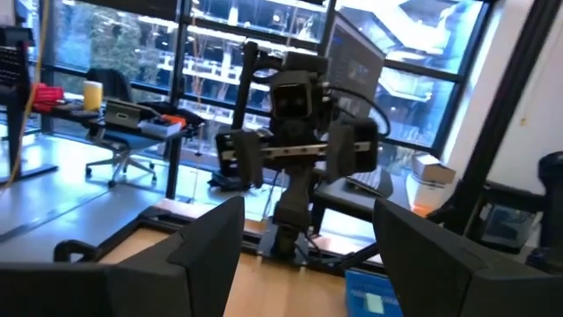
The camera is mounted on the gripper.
**Question:** Could you tell me how far apart the point at 107,14 and the point at 410,89 really are? No need to be exact. Answer in a sentence.
**Answer:** distance from the point at 107,14 to the point at 410,89 is roughly 12 feet

**Question:** which of the point at 20,224 and the point at 335,292 does the camera see from farther away
Answer in a sentence.
**Answer:** Between the point at 20,224 and the point at 335,292, the one lying at greater depth is the point at 20,224.

**Question:** Distance of the point at 522,146 from the lens? No need to be exact. Answer in a sentence.
**Answer:** The distance between the camera and the point at 522,146 comes out to 9 feet.

**Question:** How far is the point at 20,224 to the point at 322,186? No need to be exact. Answer in a sentence.
**Answer:** The segment joining the point at 20,224 and the point at 322,186 has a length of 7 feet.

**Question:** Looking at this photo, what's the depth of the point at 502,169? No need to be exact. Answer in a sentence.
**Answer:** Along the camera's viewing axis, the point at 502,169 is 9 feet out.

**Question:** how much farther is the point at 107,14 compared to the point at 322,186
No need to be exact. Answer in a sentence.
**Answer:** From the camera, the point at 107,14 is more distant than the point at 322,186 by 7 feet.

**Question:** The point at 410,89 — depth? No need to be exact. Answer in a sentence.
**Answer:** The distance between the lens and the point at 410,89 is 11 feet.

